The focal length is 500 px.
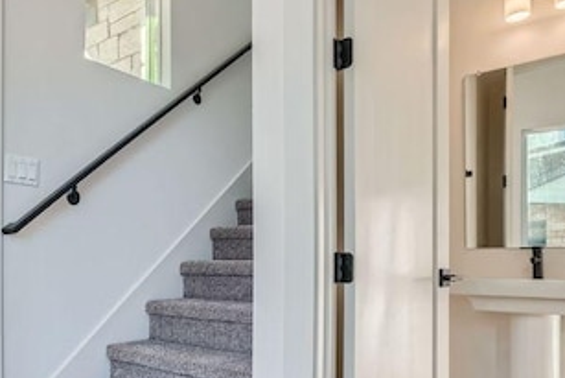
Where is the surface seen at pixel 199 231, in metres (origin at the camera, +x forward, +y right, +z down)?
(2.82, -0.48, 0.24)

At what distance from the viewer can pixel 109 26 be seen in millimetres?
2630

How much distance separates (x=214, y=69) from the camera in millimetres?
3107

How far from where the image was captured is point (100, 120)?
2.27 metres

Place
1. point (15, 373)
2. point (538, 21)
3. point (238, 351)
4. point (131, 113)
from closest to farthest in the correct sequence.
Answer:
point (15, 373) < point (238, 351) < point (131, 113) < point (538, 21)

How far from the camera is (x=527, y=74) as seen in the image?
2917mm

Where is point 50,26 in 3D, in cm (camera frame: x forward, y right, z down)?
(207, -99, -69)

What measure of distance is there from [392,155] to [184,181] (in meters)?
1.35

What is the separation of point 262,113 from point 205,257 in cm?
146

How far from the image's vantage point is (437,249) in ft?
6.61

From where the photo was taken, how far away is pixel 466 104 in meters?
3.02

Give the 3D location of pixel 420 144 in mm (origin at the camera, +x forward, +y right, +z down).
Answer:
(1938, 450, -138)

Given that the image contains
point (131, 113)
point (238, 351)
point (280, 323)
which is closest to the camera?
point (280, 323)

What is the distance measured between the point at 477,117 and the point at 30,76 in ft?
7.39

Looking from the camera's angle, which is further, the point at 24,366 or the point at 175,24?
the point at 175,24

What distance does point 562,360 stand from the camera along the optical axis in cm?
263

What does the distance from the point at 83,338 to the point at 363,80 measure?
4.97 feet

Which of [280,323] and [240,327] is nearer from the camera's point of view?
[280,323]

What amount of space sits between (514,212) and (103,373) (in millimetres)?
2173

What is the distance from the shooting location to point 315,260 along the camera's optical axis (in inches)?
55.8

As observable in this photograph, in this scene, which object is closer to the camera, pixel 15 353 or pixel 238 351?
pixel 15 353

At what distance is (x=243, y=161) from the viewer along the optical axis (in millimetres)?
3296

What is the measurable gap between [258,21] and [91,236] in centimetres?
117
